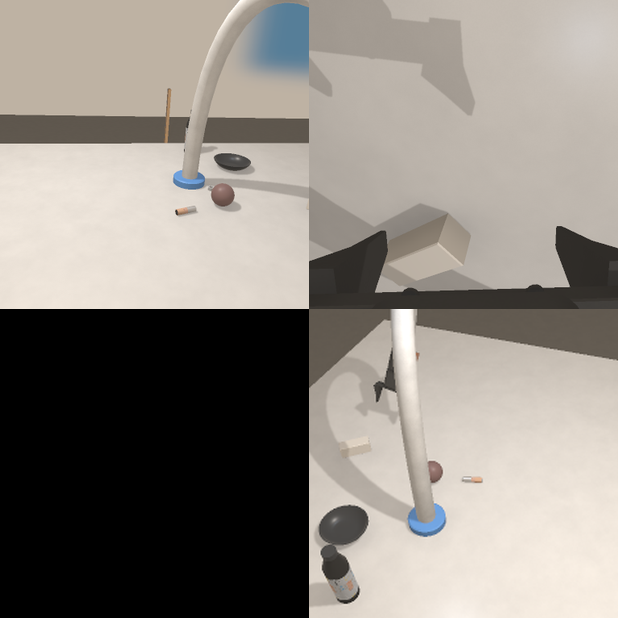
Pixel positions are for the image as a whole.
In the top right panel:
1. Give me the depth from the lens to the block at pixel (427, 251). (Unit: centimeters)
24.0 centimeters
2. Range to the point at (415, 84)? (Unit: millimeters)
193 millimeters
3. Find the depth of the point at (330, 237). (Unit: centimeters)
32.2 centimeters
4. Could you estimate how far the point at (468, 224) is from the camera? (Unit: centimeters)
26.1 centimeters
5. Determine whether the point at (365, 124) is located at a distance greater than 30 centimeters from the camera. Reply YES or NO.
NO
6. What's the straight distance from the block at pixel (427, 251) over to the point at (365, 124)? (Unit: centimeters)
11.2 centimeters
